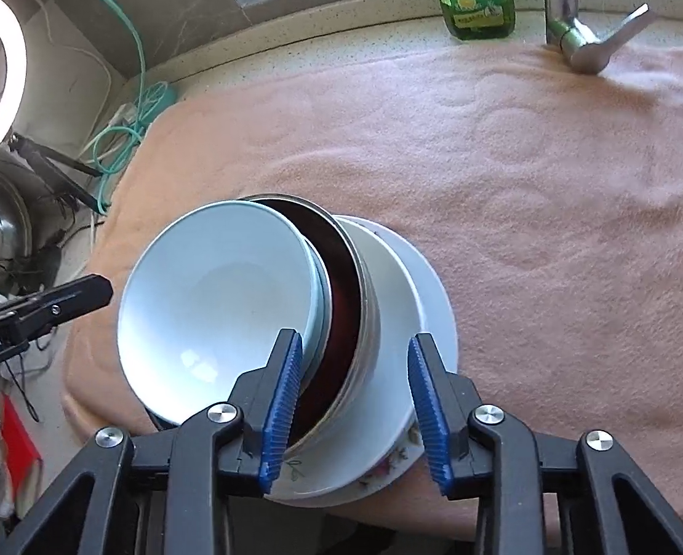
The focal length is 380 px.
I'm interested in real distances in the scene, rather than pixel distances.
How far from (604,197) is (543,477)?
241mm

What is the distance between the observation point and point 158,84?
591mm

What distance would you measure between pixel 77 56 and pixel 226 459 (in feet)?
2.698

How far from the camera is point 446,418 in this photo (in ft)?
0.260

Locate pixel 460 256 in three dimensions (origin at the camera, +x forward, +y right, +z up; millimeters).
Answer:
(256, 83, 14)

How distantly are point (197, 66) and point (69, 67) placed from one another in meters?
0.278

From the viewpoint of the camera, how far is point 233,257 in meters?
0.188

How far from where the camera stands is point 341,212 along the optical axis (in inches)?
12.08

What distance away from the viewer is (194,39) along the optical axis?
1.771 feet

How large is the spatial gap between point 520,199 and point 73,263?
2.085 feet

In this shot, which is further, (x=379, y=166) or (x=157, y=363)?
(x=379, y=166)

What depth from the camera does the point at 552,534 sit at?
6.61 inches

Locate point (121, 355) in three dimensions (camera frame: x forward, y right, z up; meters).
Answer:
(0.160, -0.107, -0.040)

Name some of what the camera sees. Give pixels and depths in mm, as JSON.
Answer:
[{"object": "pale blue bowl", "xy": [213, 312], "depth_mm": 186}, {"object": "white plate", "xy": [437, 312], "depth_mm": 216}, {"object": "white floral bowl", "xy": [383, 264], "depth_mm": 216}]

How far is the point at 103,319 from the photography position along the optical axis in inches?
14.95

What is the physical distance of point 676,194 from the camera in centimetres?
19.9

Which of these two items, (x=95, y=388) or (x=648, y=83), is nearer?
(x=648, y=83)

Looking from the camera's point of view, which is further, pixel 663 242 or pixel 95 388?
pixel 95 388
